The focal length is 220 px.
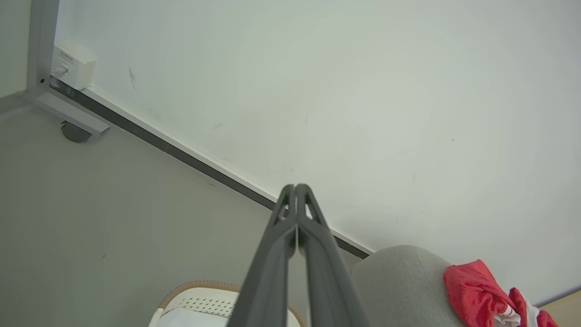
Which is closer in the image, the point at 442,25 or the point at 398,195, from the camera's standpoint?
the point at 442,25

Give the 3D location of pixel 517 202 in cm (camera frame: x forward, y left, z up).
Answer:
(79.7, -85.5, -10.5)

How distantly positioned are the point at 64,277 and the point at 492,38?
1.08m

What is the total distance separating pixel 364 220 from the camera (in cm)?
88.8

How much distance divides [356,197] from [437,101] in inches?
15.72

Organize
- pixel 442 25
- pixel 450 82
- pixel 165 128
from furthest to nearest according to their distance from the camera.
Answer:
pixel 165 128 → pixel 450 82 → pixel 442 25

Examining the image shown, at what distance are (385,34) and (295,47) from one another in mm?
221

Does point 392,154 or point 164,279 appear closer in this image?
point 164,279

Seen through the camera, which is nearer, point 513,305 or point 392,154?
point 513,305

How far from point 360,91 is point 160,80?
56.0 centimetres

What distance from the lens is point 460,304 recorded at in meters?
0.47

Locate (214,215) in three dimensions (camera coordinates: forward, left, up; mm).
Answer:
(692, 239, -130)

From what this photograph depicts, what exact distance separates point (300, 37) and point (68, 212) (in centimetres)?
66.9

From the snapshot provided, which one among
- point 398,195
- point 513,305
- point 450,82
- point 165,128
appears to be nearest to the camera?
point 513,305

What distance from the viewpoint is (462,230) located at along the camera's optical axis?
2.939ft

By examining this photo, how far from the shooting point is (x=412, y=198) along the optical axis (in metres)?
0.81

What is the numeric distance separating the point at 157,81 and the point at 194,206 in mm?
374

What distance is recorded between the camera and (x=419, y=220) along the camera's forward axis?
2.873ft

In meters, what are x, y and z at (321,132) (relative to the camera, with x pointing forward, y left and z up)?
(0.681, -0.094, 0.130)

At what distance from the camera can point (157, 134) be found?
0.69 m

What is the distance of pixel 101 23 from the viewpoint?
0.53 m

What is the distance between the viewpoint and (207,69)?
58.9 cm

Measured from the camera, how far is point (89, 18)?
0.52m
